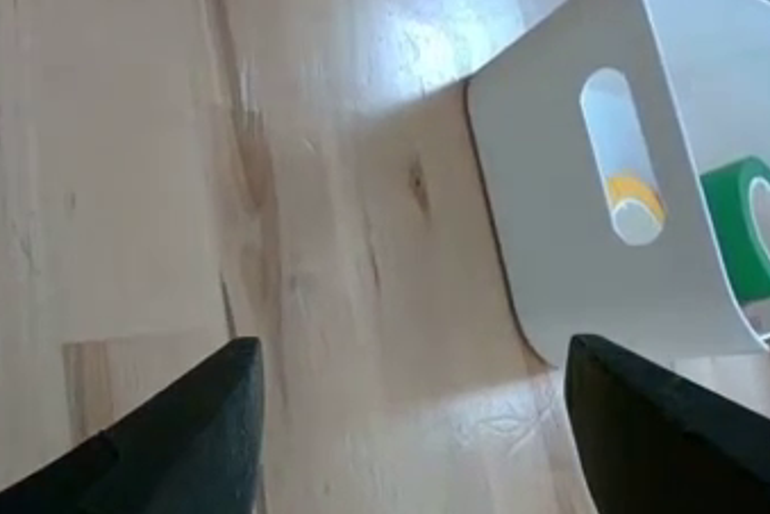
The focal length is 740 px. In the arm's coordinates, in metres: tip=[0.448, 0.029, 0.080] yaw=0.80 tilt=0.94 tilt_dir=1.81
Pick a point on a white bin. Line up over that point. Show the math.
White bin: at (709, 71)
Spot straight below the gripper: (177, 451)
Error right in the picture ≈ 0.245 m
Error up in the picture ≈ 0.201 m
Picture right, in the arm's axes = (cos(yaw), sin(yaw)) = (cos(0.80), sin(0.80)) = (0.697, 0.717)
Picture up, in the arm's axes = (-sin(yaw), cos(yaw)) = (-0.717, 0.697)
Move = error right · picture right + error up · picture up = 0.245 · (0.697, 0.717) + 0.201 · (-0.717, 0.697) = (0.027, 0.316) m
Target = tip + move = (0.448, 0.029) + (0.027, 0.316) = (0.475, 0.345) m
Length of the move = √(0.027² + 0.316²) = 0.317 m
Lined up already (within 0.02 m)? 0.317 ≥ 0.02, so no
